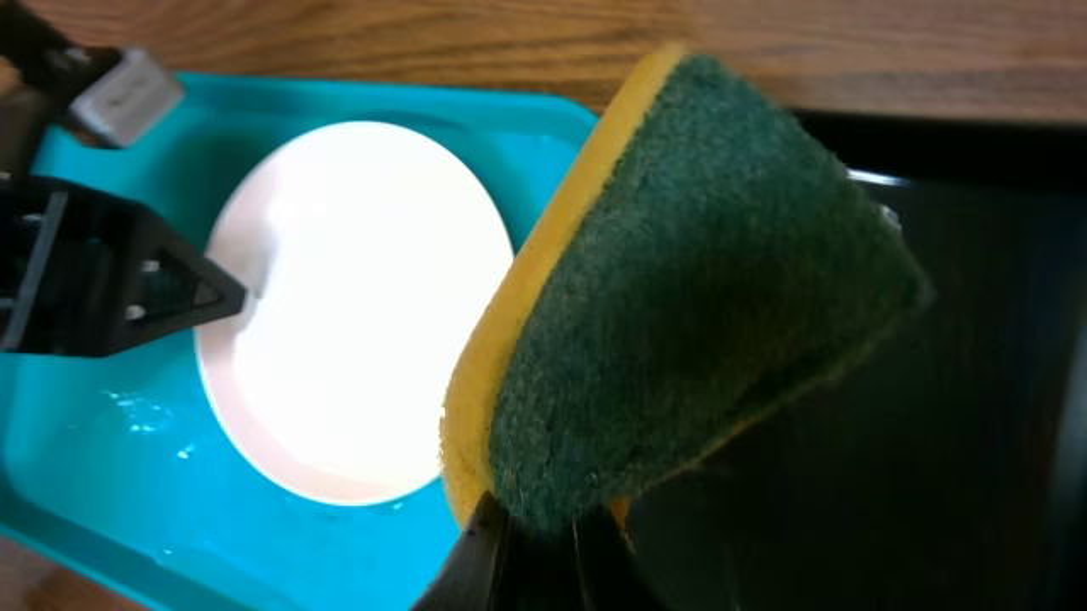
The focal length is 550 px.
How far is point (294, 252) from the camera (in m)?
0.30
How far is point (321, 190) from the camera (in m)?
0.30
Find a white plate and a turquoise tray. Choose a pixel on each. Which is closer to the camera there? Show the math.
White plate: at (360, 238), depth ≈ 29.1 cm
Turquoise tray: at (133, 494), depth ≈ 33.7 cm
Compare the depths: 29.1 < 33.7
Closer: white plate
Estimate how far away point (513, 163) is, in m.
0.27
